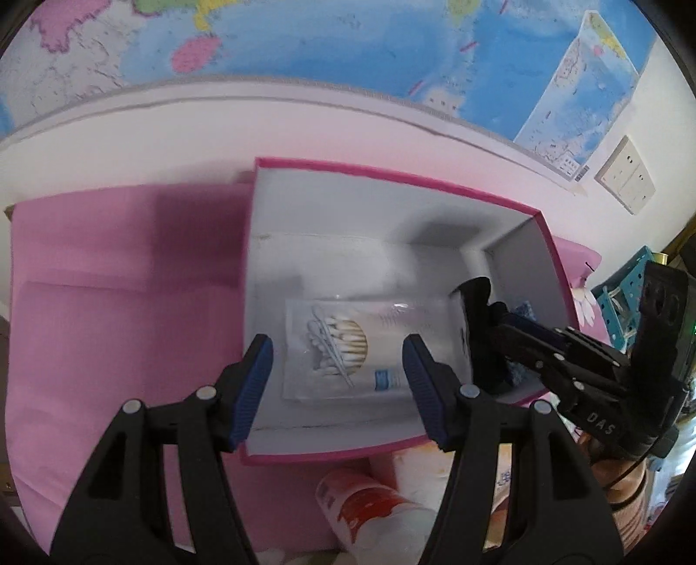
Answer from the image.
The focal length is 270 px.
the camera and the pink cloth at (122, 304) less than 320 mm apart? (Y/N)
Y

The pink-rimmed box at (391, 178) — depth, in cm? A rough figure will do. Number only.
19

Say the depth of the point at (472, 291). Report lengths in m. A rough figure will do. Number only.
0.22

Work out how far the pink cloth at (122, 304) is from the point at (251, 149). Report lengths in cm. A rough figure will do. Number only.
19

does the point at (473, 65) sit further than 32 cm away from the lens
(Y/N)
N

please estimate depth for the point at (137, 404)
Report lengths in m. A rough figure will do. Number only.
0.06

